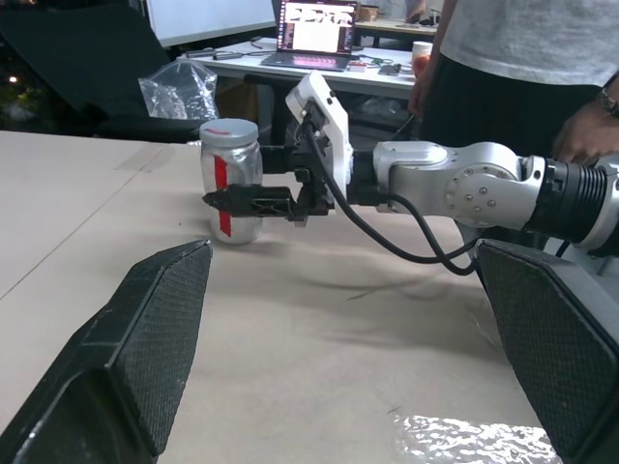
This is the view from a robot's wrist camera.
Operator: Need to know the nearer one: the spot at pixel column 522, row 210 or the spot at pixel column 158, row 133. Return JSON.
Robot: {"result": "spot at pixel column 522, row 210"}
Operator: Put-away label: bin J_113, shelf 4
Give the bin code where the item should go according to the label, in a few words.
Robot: J_113
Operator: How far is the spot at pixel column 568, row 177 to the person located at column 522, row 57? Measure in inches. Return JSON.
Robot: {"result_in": 22.7}
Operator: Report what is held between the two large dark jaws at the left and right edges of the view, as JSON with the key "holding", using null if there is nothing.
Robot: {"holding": null}
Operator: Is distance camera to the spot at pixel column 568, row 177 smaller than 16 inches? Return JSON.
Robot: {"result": true}
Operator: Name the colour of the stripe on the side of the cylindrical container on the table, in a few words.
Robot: Red
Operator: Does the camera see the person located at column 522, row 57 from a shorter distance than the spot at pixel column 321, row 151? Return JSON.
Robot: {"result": false}
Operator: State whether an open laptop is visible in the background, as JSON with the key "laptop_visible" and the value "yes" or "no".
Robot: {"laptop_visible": "yes"}
